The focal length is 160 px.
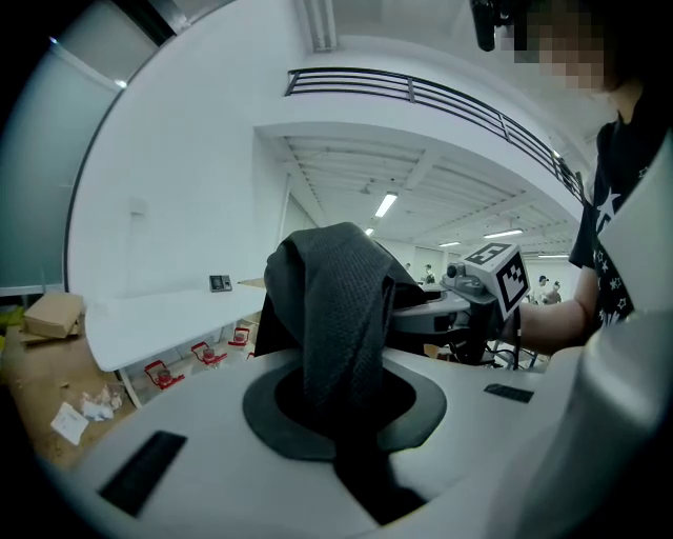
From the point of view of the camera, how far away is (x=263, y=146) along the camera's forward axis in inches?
59.88

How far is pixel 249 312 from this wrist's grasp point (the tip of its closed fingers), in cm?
81.2

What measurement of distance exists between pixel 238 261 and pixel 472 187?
3596 mm

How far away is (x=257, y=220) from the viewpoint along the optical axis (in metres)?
1.802

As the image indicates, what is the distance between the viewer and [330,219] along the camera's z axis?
5.561 m

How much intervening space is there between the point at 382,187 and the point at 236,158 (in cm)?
253.3

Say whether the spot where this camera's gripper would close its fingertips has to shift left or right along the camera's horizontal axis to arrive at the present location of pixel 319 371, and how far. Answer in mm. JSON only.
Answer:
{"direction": "left", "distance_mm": 18}

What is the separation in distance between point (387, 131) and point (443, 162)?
110.5 cm

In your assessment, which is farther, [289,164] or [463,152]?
[289,164]

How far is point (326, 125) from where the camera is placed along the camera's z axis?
1.248 m

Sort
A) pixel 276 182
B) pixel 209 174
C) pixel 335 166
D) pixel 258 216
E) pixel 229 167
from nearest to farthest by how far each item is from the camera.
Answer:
pixel 209 174 → pixel 229 167 → pixel 258 216 → pixel 276 182 → pixel 335 166

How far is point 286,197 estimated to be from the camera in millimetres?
2447

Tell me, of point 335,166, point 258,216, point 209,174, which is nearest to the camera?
point 209,174

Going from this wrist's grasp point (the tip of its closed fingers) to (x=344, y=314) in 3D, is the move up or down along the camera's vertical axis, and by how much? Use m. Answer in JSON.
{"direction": "up", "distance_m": 0.030}

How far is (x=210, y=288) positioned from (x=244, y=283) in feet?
2.599

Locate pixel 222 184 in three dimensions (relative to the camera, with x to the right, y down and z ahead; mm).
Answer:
(-1005, -728, 1107)

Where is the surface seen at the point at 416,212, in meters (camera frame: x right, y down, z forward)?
(2.007, -1.434, 3.675)

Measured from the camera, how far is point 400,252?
17.165 feet

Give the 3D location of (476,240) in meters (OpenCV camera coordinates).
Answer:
(4.790, -0.963, 4.412)

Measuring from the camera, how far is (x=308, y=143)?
6.103ft

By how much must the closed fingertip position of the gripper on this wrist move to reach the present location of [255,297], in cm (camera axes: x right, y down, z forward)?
(-59.9, 15.3, 93.6)

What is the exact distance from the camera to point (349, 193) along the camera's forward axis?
331.0 centimetres

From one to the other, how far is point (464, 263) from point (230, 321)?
81.8 cm

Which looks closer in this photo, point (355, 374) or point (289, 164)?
point (355, 374)

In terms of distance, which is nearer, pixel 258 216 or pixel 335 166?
pixel 258 216

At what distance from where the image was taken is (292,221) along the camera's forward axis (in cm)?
349.3

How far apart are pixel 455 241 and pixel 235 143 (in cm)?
625.4
